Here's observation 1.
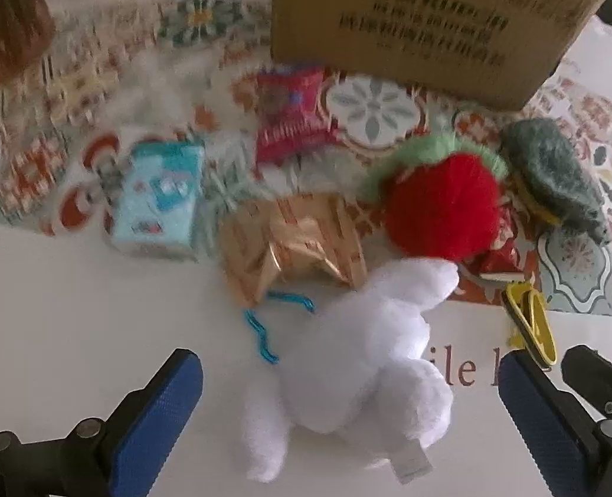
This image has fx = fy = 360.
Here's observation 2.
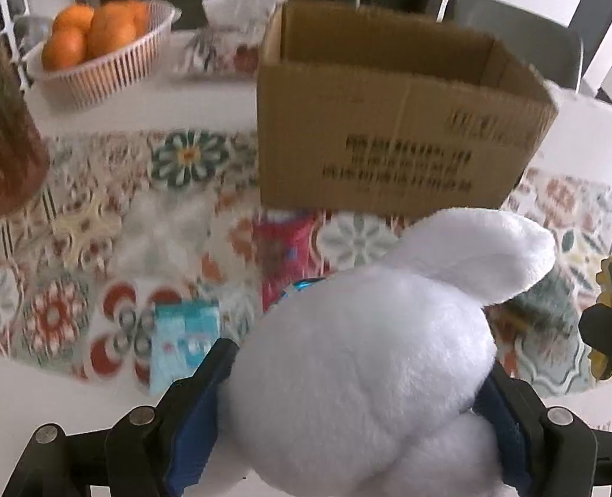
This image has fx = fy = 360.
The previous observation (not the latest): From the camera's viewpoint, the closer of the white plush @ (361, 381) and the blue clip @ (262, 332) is the white plush.
